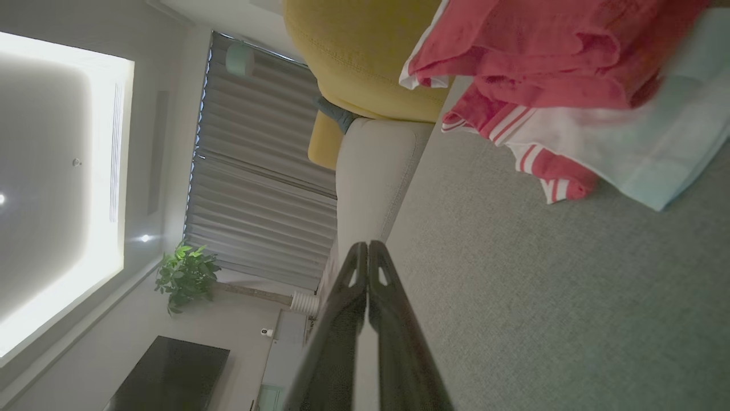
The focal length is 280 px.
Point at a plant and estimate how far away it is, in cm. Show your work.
Location: (186, 273)
Opposite edges: (177, 313), (193, 251)
Size in the image = sqrt((193 - 177)^2 + (313 - 251)^2) = 64 px
True size: about 72.4 cm
Depth = focal length * true size / size in the image = 280 * 72.4 / 64 = 316.8 cm
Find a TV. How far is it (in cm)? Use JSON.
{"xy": [168, 384], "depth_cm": 234.5}
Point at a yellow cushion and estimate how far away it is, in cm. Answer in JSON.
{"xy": [325, 141], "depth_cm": 281.7}
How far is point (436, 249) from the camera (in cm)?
27.6
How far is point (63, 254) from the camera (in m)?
2.33
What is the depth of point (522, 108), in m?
0.20
